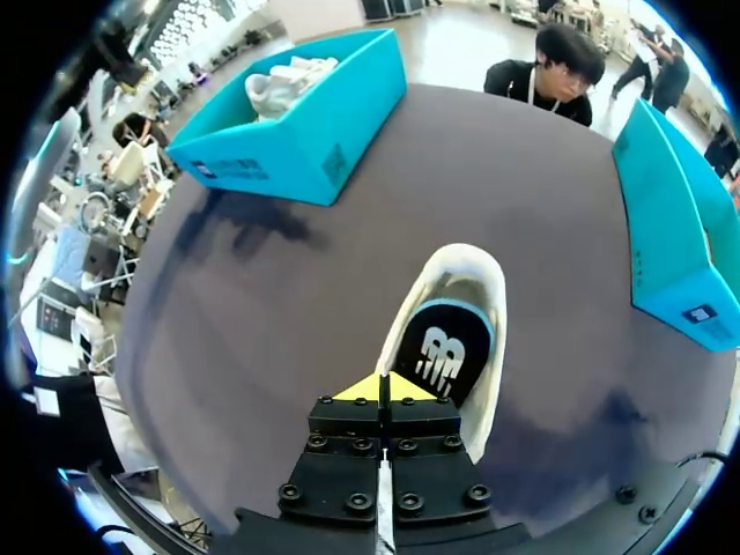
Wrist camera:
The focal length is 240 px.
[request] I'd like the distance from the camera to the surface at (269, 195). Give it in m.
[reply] About 0.328 metres.
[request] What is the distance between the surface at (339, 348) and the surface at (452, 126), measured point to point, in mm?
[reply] About 347 millimetres.
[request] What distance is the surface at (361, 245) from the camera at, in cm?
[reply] About 27.1 centimetres.
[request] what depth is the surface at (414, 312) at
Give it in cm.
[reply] About 14.3 centimetres.
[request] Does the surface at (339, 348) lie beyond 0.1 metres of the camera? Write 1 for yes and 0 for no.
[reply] 1
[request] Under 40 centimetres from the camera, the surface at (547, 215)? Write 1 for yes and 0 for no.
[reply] 1
